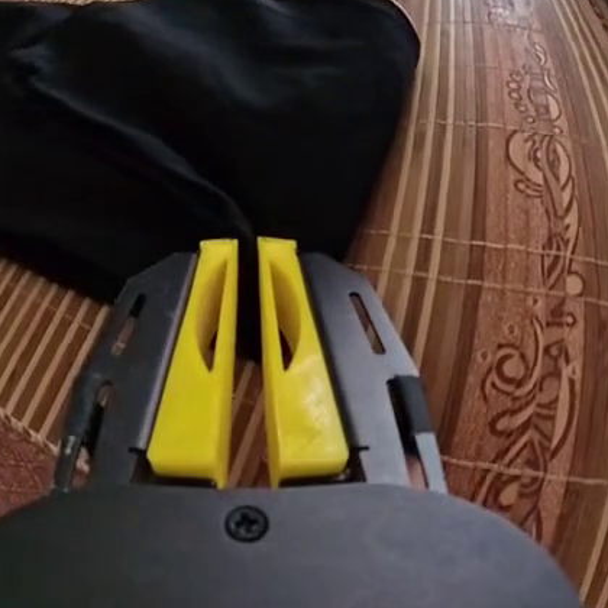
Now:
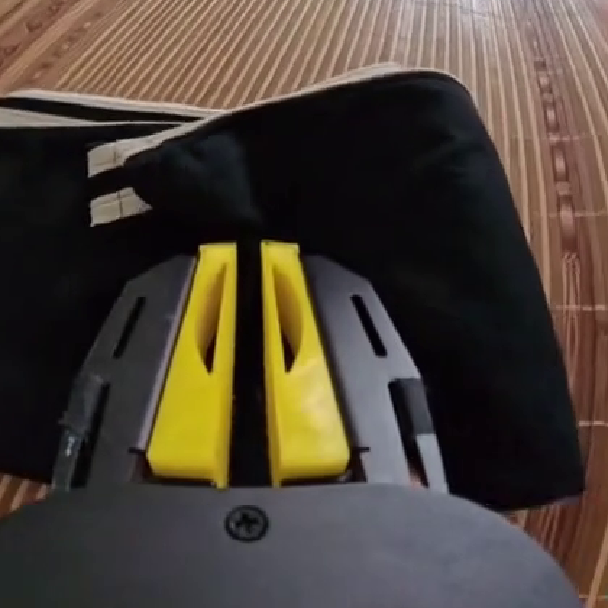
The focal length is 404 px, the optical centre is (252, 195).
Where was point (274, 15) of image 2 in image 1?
out of view
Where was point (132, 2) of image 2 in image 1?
out of view
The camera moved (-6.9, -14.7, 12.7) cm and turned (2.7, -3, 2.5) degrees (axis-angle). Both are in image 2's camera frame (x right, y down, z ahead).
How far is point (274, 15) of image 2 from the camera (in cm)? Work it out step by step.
Same point in image 1: out of view, so can't triangulate
Estimated depth ≈ 35.5 cm
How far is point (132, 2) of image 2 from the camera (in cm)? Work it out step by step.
Same point in image 1: out of view, so can't triangulate
Estimated depth ≈ 42.3 cm
